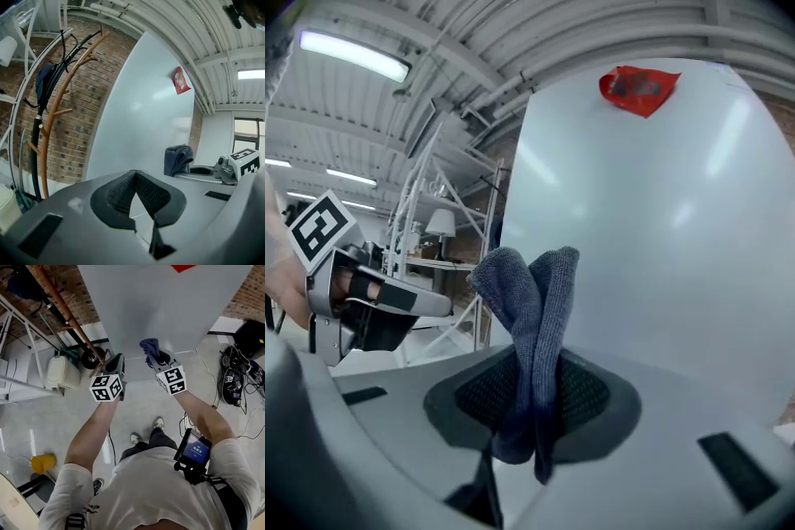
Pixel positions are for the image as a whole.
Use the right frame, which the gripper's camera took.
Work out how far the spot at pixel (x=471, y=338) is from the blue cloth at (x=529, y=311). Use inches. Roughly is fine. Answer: Just about 60 in.
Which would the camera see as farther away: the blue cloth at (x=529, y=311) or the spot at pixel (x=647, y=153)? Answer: Farther: the spot at pixel (x=647, y=153)
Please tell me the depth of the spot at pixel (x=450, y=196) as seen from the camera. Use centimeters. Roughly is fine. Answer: Approximately 104 cm.
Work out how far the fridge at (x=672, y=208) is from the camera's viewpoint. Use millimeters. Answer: Somewhere near 137 mm.
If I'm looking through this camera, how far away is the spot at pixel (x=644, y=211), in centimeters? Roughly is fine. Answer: That's 16 cm.
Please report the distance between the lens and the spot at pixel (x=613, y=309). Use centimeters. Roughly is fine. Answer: 17 cm from the camera.
